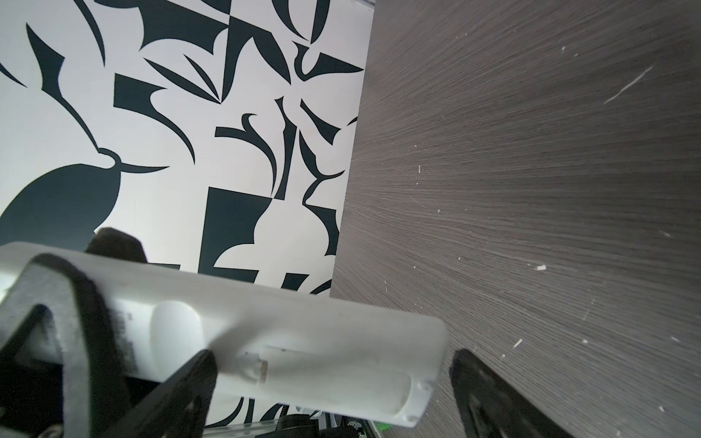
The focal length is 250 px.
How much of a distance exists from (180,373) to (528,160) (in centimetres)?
25.3

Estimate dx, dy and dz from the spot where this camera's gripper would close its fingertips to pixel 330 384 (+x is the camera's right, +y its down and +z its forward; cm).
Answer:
(-0.1, 0.9, 0.1)

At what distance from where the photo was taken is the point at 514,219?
20.1 centimetres

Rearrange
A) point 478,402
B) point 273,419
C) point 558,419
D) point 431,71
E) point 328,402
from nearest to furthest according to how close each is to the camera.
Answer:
point 478,402
point 328,402
point 558,419
point 431,71
point 273,419

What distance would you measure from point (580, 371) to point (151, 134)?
0.65 m

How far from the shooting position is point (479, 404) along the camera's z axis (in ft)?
0.26

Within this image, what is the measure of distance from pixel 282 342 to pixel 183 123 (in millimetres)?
543

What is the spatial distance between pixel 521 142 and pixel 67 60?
0.69 meters

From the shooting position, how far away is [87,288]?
86mm

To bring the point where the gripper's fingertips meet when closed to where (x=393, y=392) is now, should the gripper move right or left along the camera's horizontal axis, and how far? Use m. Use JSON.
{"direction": "right", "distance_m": 0.024}

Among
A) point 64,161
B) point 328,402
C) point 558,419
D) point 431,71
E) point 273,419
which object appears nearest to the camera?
point 328,402

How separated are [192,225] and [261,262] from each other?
0.17 meters

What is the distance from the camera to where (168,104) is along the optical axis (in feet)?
1.58

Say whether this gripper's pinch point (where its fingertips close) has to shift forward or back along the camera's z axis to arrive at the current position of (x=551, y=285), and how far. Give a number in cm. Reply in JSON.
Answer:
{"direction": "forward", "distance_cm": 7.7}

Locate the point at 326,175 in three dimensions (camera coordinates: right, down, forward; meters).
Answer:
(-0.020, -0.106, 0.609)

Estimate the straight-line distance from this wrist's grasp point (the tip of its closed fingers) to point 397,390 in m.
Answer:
0.03

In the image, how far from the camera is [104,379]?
0.296 feet

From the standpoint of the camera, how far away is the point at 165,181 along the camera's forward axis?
1.634 ft

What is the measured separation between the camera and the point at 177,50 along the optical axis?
0.48 meters

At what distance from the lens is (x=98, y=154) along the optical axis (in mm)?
455

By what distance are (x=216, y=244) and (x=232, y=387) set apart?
1.641 ft

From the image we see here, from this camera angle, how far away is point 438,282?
0.27 metres

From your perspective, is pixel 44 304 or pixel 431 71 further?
pixel 431 71

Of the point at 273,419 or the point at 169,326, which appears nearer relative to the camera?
the point at 169,326

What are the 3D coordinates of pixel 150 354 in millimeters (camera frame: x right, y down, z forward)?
(-73, 50, 97)

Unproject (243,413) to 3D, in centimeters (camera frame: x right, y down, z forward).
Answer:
(-22.9, 45.5, 61.9)

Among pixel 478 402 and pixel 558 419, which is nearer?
pixel 478 402
